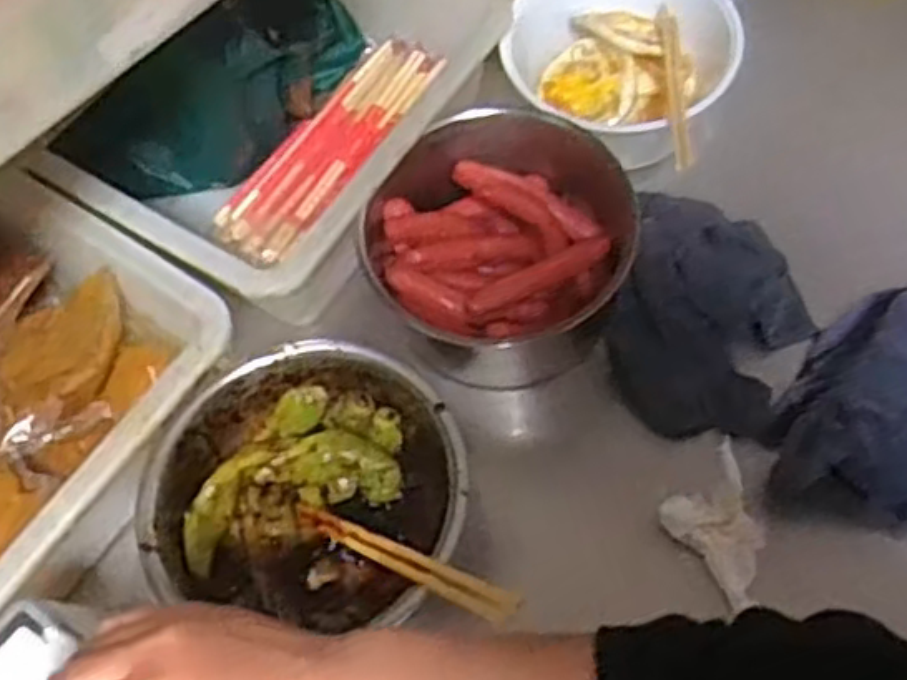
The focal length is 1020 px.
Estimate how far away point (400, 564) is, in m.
0.560
